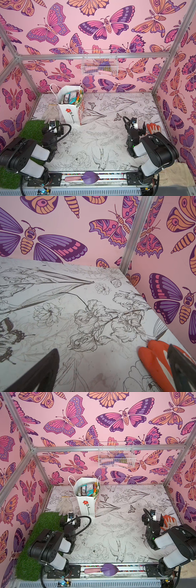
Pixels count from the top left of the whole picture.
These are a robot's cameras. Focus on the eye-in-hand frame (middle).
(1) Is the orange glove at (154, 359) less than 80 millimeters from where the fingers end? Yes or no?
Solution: No
